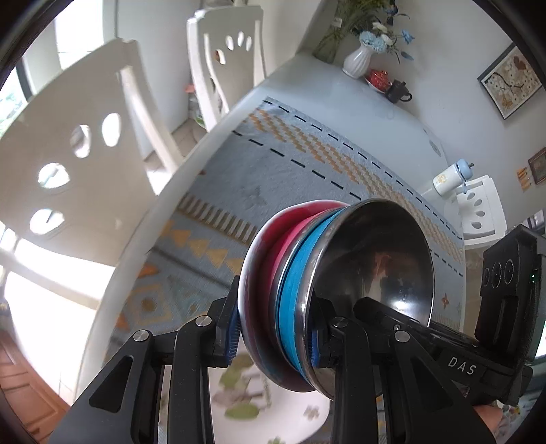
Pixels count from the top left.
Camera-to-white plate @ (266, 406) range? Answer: The white plate @ (266, 406) sits about 0.189m away.
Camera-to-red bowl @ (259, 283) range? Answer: The red bowl @ (259, 283) sits about 0.103m away.
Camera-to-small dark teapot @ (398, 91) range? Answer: The small dark teapot @ (398, 91) sits about 0.615m away.
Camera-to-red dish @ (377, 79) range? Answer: The red dish @ (377, 79) sits about 0.598m away.
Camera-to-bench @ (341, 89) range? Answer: The bench @ (341, 89) sits about 0.538m away.
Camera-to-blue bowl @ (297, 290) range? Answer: The blue bowl @ (297, 290) sits about 0.085m away.
